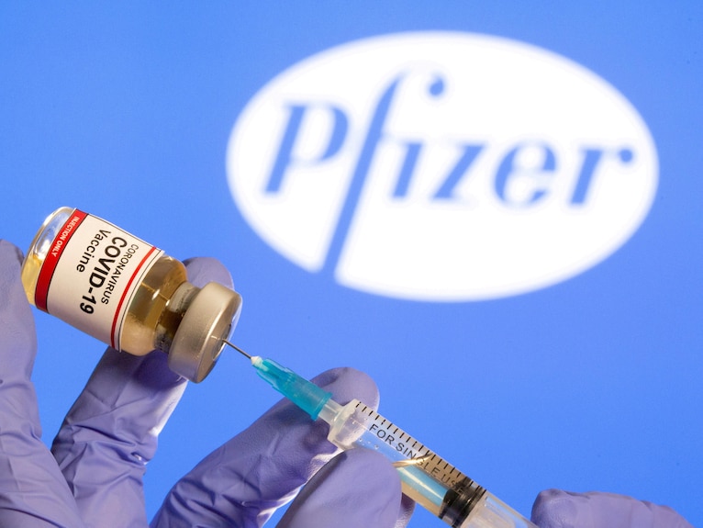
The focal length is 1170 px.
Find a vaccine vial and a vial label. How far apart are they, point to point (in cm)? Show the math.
Vaccine vial: at (127, 292), depth ≈ 20.5 cm
Vial label: at (94, 275), depth ≈ 20.6 cm
Gap across the image ≈ 0.7 cm
Depth gap = 20.6 − 20.5 = 0.1 cm
Total distance = √(gap across the image² + depth gap²) = √(0.7² + 0.1²) = 0.7 cm
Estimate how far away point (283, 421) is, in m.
0.233
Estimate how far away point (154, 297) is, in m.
0.211
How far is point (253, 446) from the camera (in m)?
0.234
